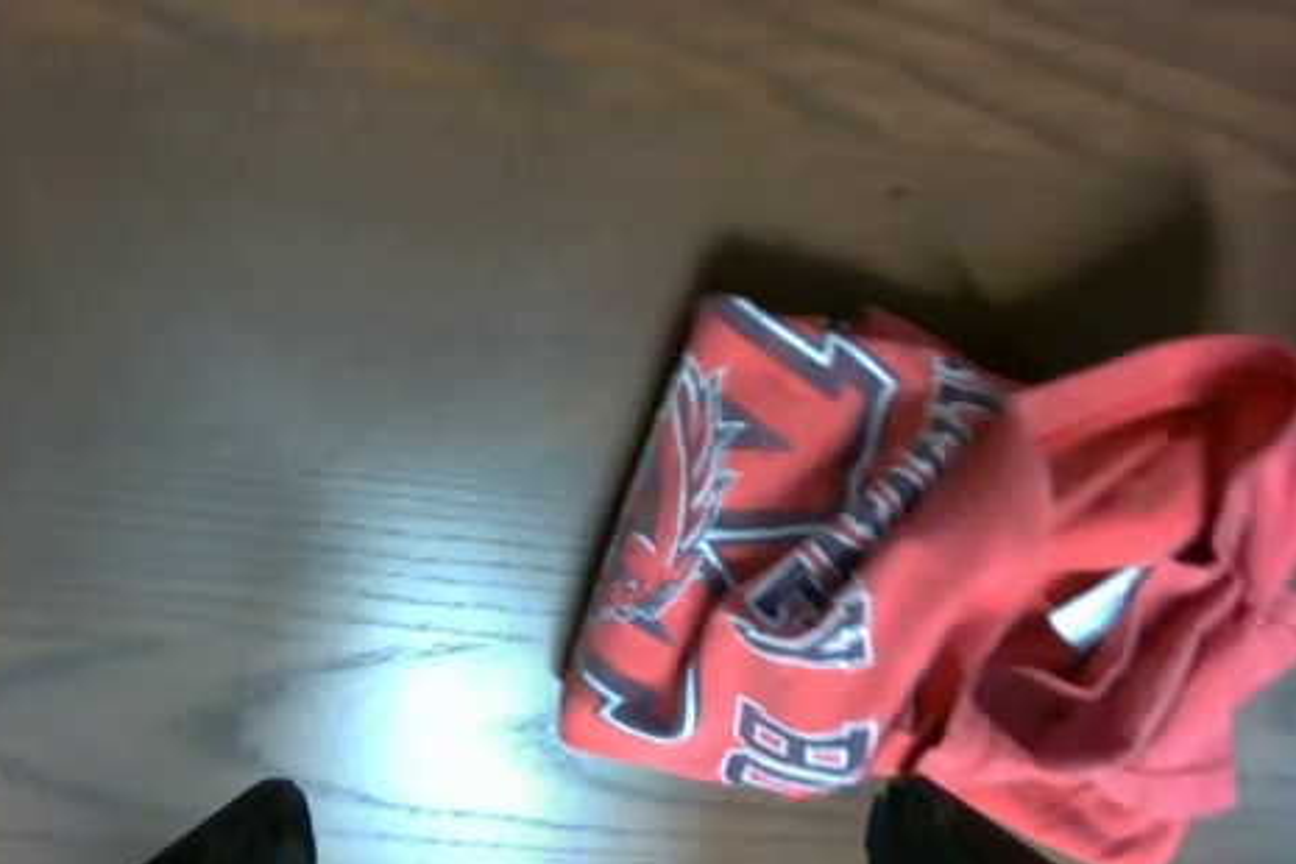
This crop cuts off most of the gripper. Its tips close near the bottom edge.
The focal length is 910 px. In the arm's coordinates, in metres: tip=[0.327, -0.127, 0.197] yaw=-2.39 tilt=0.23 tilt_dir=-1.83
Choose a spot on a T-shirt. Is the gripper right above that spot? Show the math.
T-shirt: at (921, 603)
Going straight down, the gripper lands at: (464, 398)
Error right in the picture ≈ 0.123 m
Error up in the picture ≈ -0.048 m
Picture right, in the arm's axes = (cos(yaw), sin(yaw)) = (cos(-2.39), sin(-2.39)) = (-0.731, -0.683)
Picture up, in the arm's axes = (-sin(yaw), cos(yaw)) = (0.683, -0.731)
Move = error right * picture right + error up * picture up = 0.123 * (-0.731, -0.683) + (-0.048) * (0.683, -0.731) = (-0.123, -0.049) m
New position = tip + move = (0.327, -0.127) + (-0.123, -0.049) = (0.204, -0.176) m
Distance to move = sqrt((-0.123)^2 + (-0.049)^2) = 0.132 m
Lined up (within 0.02 m)? 0.132 >= 0.02, so no
